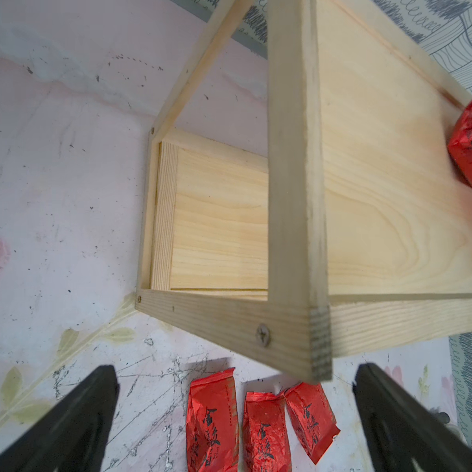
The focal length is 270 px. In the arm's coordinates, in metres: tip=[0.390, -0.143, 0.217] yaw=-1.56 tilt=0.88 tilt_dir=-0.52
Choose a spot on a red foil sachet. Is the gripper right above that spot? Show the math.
Red foil sachet: pixel (313, 420)
Where the gripper would land: (131, 331)
Offset right in the picture ~ 0.223 m
Offset up in the picture ~ -0.107 m
Picture right, in the arm's axes = (cos(yaw), sin(yaw)) = (cos(-1.56), sin(-1.56)) = (0.011, -1.000)
Picture up, in the arm's axes = (-sin(yaw), cos(yaw)) = (1.000, 0.011)
Move = offset right * picture right + offset up * picture up = 0.223 * (0.011, -1.000) + (-0.107) * (1.000, 0.011) = (-0.105, -0.224) m
Target = tip + move = (0.390, -0.143) + (-0.105, -0.224) = (0.285, -0.367) m
Length of the move = sqrt((-0.105)**2 + (-0.224)**2) = 0.247 m
Lined up (within 0.02 m)? 0.247 >= 0.02, so no
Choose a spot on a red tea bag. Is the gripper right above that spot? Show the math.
Red tea bag: pixel (211, 413)
Where the gripper would land: (131, 331)
Offset right in the picture ~ 0.081 m
Offset up in the picture ~ -0.076 m
Picture right, in the arm's axes = (cos(yaw), sin(yaw)) = (cos(-1.56), sin(-1.56)) = (0.011, -1.000)
Picture up, in the arm's axes = (-sin(yaw), cos(yaw)) = (1.000, 0.011)
Move = offset right * picture right + offset up * picture up = 0.081 * (0.011, -1.000) + (-0.076) * (1.000, 0.011) = (-0.075, -0.082) m
Target = tip + move = (0.390, -0.143) + (-0.075, -0.082) = (0.315, -0.225) m
Length of the move = sqrt((-0.075)**2 + (-0.082)**2) = 0.111 m
Lined up (within 0.02 m)? 0.111 >= 0.02, so no
